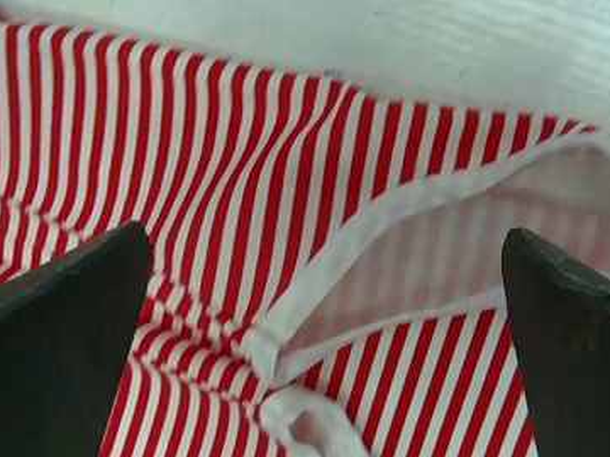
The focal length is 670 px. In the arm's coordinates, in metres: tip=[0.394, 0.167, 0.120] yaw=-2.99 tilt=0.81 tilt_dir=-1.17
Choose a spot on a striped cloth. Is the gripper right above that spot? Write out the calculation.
Striped cloth: at (319, 410)
Where the gripper would land: (402, 188)
Error right in the picture ≈ -0.032 m
Error up in the picture ≈ -0.091 m
Picture right, in the arm's axes = (cos(yaw), sin(yaw)) = (cos(-2.99), sin(-2.99)) = (-0.989, -0.151)
Picture up, in the arm's axes = (-sin(yaw), cos(yaw)) = (0.151, -0.989)
Move = error right × picture right + error up × picture up = -0.032 × (-0.989, -0.151) + (-0.091) × (0.151, -0.989) = (0.018, 0.095) m
New position = tip + move = (0.394, 0.167) + (0.018, 0.095) = (0.412, 0.262) m
Distance to move = √(0.018² + 0.095²) = 0.097 m
Lined up (within 0.02 m)? 0.097 ≥ 0.02, so no
